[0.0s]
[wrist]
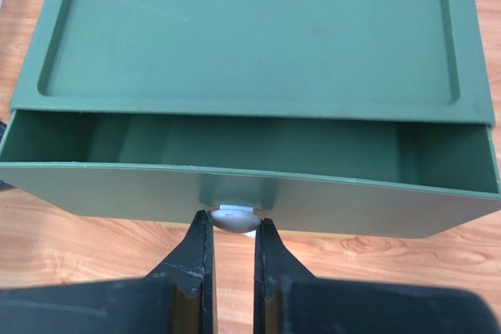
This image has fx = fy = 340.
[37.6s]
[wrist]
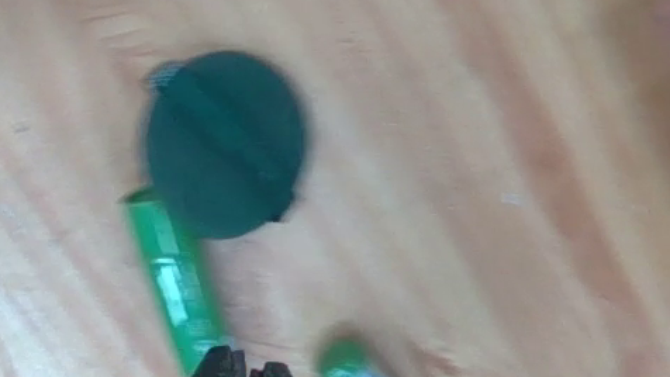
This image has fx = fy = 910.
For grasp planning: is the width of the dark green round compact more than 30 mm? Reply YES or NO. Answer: YES
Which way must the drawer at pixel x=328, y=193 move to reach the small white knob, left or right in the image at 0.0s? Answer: left
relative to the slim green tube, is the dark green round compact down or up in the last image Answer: up
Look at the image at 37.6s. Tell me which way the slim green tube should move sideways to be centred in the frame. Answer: right
